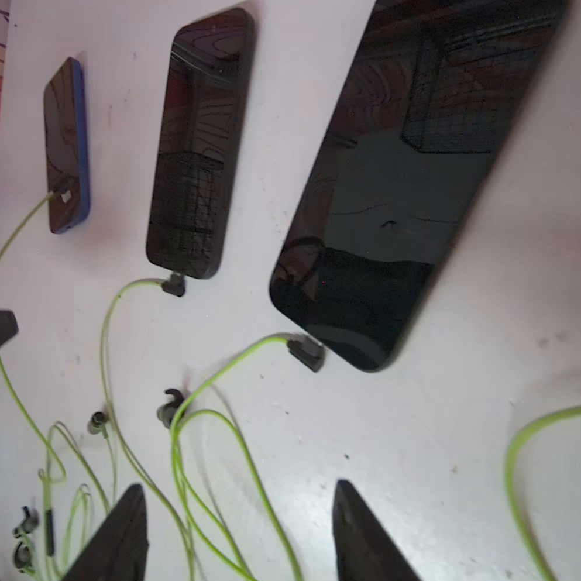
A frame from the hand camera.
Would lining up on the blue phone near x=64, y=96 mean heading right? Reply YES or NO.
NO.

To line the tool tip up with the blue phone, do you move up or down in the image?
up

